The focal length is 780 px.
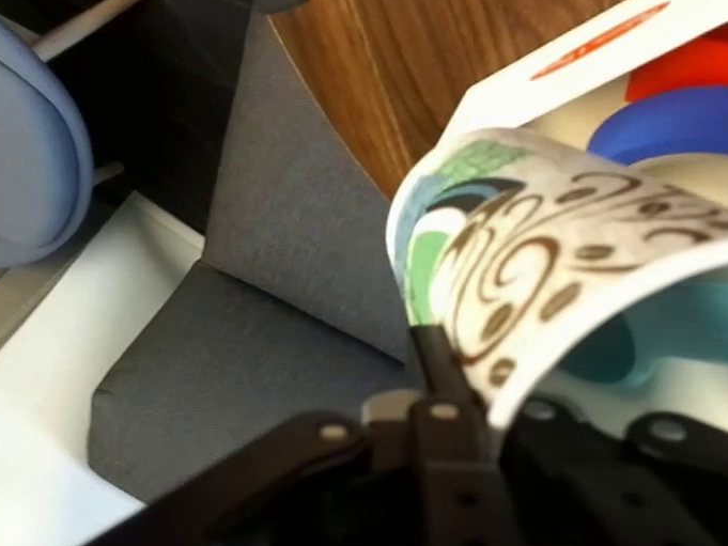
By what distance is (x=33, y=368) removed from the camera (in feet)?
5.348

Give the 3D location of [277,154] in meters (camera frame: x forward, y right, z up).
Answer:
(1.238, -0.138, 0.187)

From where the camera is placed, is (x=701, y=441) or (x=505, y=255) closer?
(x=701, y=441)

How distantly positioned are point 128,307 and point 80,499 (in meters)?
0.481

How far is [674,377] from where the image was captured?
0.195 meters

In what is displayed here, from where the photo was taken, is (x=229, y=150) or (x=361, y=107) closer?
(x=361, y=107)

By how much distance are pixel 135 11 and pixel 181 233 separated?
56.7cm

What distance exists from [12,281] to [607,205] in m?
1.805

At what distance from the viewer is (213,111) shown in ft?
5.630

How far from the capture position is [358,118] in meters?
0.392

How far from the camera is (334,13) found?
362 mm

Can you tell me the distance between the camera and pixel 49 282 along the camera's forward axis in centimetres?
177.4

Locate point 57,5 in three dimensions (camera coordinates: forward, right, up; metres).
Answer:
(1.696, -0.675, 0.588)

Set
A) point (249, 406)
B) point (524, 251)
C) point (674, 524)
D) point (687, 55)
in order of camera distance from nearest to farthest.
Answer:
point (674, 524), point (524, 251), point (687, 55), point (249, 406)

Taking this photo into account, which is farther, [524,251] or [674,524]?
[524,251]

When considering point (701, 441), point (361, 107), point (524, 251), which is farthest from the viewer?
point (361, 107)

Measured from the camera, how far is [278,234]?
1.353 meters

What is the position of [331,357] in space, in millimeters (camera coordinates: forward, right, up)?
(1432, -60, -155)

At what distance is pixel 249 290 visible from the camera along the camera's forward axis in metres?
1.492

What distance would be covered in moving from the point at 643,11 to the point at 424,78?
10.2 centimetres

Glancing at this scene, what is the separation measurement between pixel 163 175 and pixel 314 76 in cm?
159.0

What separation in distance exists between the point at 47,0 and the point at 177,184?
49.6 centimetres

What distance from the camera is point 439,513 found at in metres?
0.094
